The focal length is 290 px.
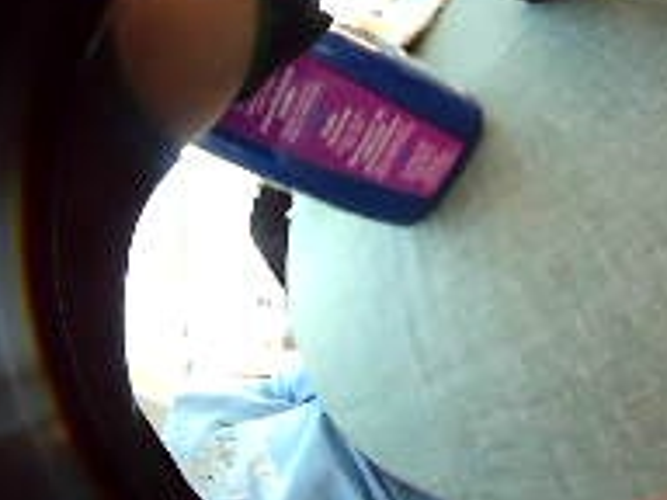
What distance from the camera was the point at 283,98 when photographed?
0.109 meters

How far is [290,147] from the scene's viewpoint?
12.1cm

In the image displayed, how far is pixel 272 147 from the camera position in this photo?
0.121 m

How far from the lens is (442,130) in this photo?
11.4 centimetres

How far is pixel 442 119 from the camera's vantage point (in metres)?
0.112

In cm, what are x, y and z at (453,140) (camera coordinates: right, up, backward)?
(5.2, 5.1, -11.6)

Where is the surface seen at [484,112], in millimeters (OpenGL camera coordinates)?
(72, 71, -119)

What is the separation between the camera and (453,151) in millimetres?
119

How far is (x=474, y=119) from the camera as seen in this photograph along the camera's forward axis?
11.3 centimetres

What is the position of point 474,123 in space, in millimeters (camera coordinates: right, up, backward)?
(62, 60, -114)

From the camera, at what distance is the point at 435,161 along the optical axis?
123 mm

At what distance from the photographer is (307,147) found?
121 mm
